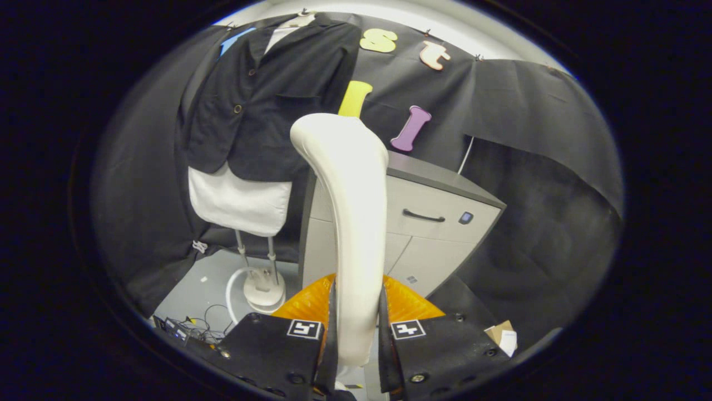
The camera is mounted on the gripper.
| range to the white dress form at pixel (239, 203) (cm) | 40.4 |
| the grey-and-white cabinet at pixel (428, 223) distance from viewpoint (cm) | 43.9 |
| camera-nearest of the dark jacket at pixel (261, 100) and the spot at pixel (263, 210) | dark jacket at pixel (261, 100) |
